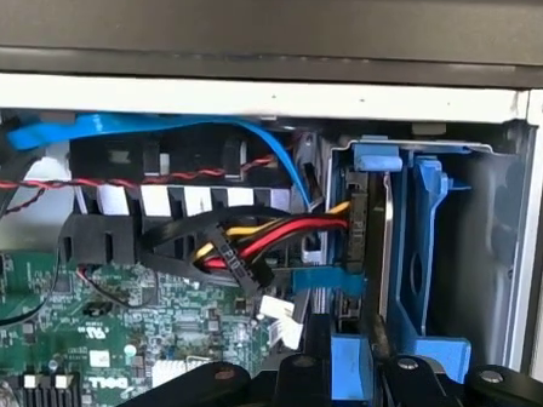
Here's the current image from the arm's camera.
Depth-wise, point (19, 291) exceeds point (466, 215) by 4.7 inches.
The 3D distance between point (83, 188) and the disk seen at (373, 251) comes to 5.6 inches.
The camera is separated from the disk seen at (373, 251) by 7.1 inches.
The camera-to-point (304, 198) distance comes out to 8.8 inches.
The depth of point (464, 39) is 5.7 inches.
